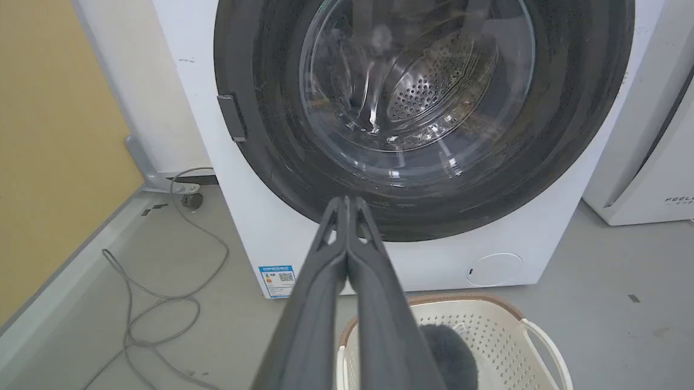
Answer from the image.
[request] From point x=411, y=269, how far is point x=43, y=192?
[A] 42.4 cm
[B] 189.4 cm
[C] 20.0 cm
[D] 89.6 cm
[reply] D
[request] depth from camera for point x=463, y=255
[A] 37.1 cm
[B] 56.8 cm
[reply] B
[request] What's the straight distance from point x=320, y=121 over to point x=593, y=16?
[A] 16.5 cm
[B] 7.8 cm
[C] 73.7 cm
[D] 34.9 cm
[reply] D
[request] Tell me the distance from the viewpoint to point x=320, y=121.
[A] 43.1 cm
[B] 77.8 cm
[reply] A
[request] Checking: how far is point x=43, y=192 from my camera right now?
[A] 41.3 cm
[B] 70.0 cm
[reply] B
